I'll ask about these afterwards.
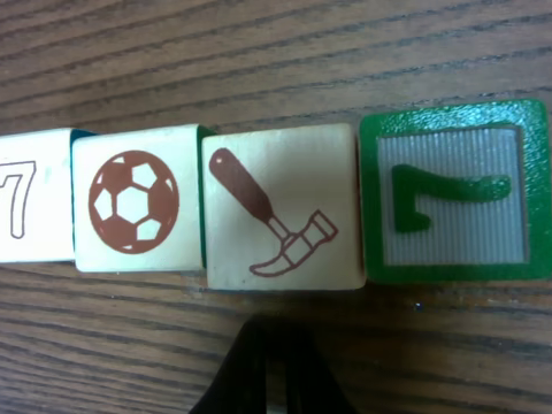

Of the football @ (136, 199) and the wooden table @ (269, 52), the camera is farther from the wooden table.
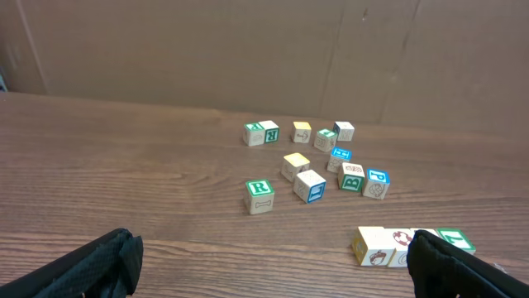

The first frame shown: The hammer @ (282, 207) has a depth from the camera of seven centimetres.
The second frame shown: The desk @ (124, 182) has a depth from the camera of thirty-six centimetres.
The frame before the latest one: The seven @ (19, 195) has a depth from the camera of eight centimetres.
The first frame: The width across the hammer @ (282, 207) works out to three centimetres.
